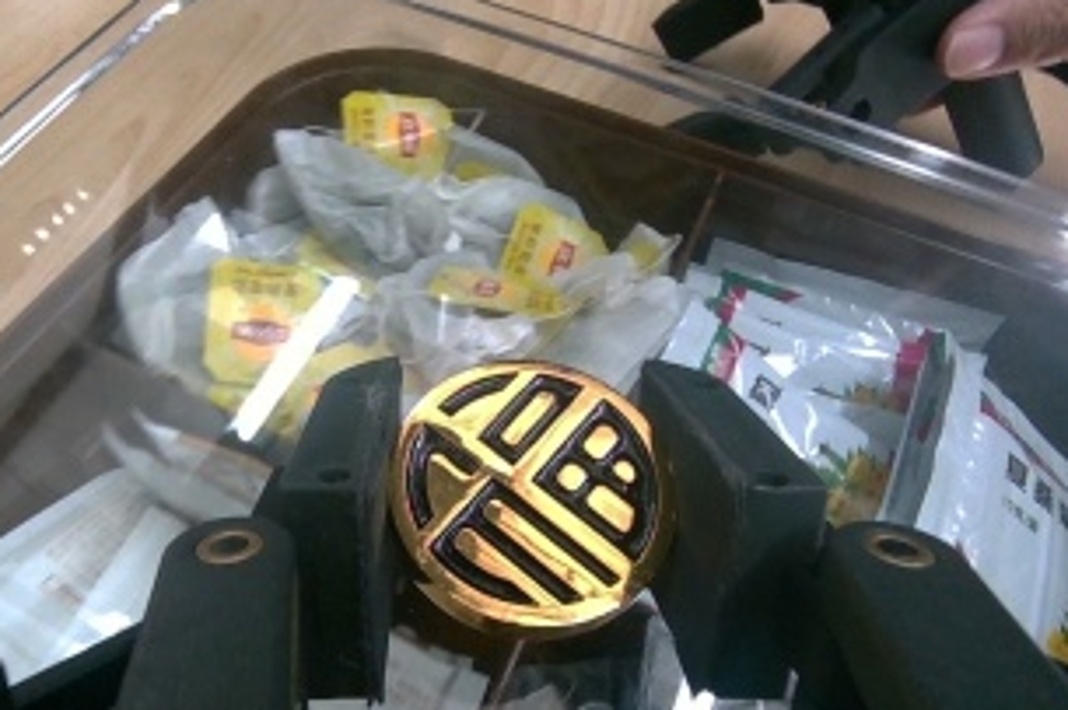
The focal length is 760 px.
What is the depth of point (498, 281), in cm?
19.3
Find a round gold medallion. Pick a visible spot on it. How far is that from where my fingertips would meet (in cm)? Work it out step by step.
Where the fingertips would meet: at (513, 449), depth ≈ 11.4 cm
Round gold medallion: at (526, 477), depth ≈ 9.3 cm
Forward = object depth - fingertip depth = 9.3 - 11.4 = -2.1 cm
Right of the fingertips ≈ 0.0 cm
Down from the fingertips ≈ 0.2 cm
Distance = √(forward² + right² + down²) = √((-2.1)² + 0.0² + 0.2²) = 2.1 cm
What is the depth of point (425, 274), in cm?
19.1
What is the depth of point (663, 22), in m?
0.320
